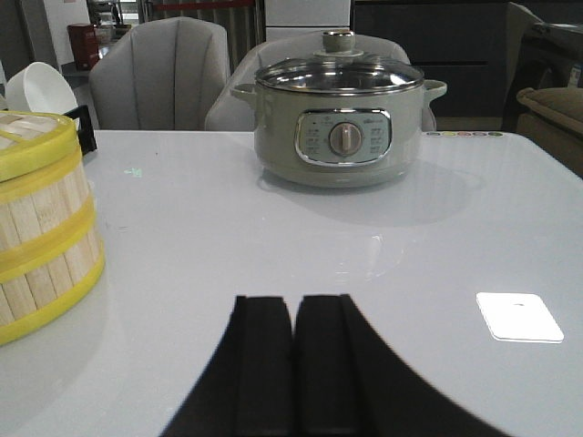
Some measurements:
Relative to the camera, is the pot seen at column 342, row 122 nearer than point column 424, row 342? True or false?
False
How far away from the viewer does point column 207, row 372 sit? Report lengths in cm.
8.4 cm, roughly.
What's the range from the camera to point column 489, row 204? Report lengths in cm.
It's about 58.4 cm away.
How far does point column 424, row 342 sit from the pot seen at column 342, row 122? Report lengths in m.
That's roughly 0.286 m.
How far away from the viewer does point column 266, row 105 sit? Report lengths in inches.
The camera is 23.5 in from point column 266, row 105.
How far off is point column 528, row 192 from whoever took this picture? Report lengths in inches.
24.2 in from the camera.
